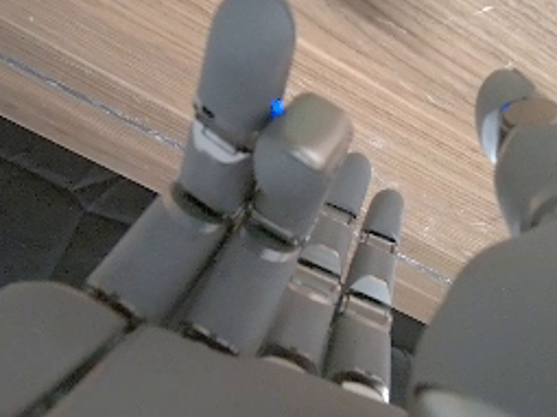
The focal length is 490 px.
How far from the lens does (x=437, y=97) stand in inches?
9.64

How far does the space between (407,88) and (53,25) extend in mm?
268

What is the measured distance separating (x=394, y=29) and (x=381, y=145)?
0.338ft

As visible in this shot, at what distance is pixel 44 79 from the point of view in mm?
494

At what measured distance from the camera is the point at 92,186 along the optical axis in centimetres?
71.7

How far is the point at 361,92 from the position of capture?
0.896ft

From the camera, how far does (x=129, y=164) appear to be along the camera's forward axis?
64.7cm

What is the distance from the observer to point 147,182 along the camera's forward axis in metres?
0.70

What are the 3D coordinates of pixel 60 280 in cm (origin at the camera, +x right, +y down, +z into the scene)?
(-28.7, 9.2, 68.2)

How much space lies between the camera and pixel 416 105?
26.0cm

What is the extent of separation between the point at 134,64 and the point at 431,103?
8.84 inches

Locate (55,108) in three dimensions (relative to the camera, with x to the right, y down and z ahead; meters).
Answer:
(-0.238, -0.099, 0.567)

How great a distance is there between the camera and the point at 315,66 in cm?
27.1

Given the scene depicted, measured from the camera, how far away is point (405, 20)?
0.21m

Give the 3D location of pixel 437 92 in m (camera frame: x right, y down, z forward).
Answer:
(0.081, -0.053, 0.242)

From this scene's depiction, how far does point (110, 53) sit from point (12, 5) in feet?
0.24
